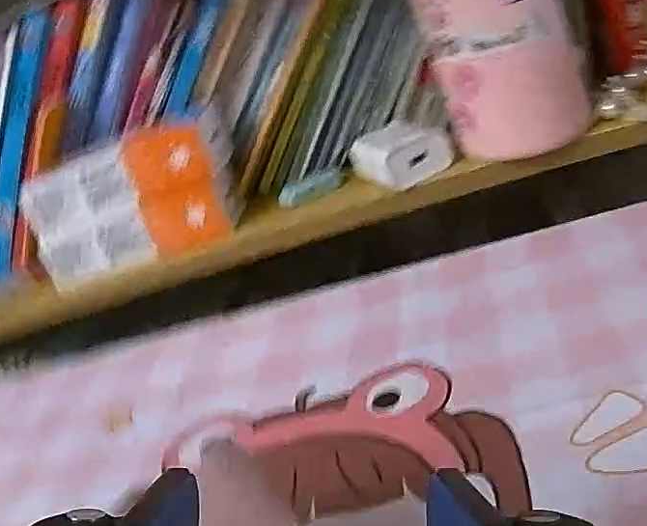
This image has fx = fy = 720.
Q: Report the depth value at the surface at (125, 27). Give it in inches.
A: 19.0
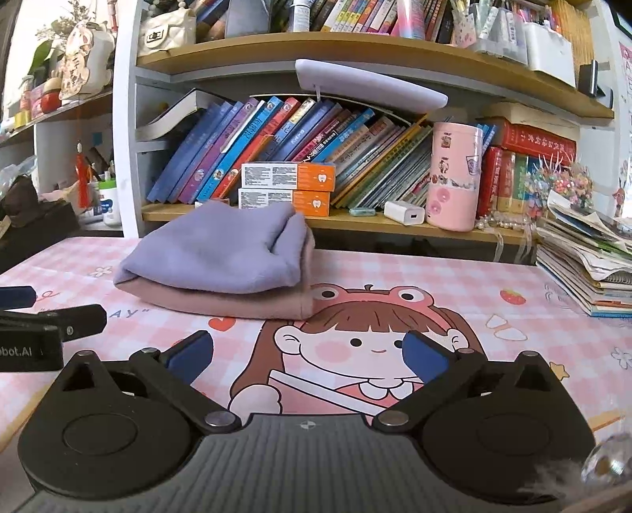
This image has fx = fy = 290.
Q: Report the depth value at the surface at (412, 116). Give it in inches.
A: 16.9
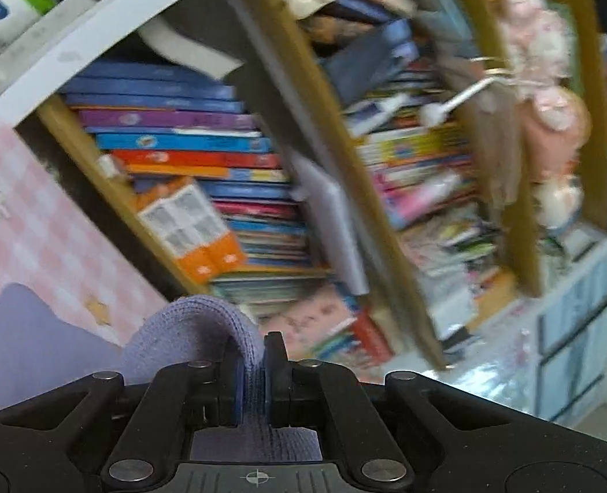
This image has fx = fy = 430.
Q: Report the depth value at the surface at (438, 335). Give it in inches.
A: 33.6
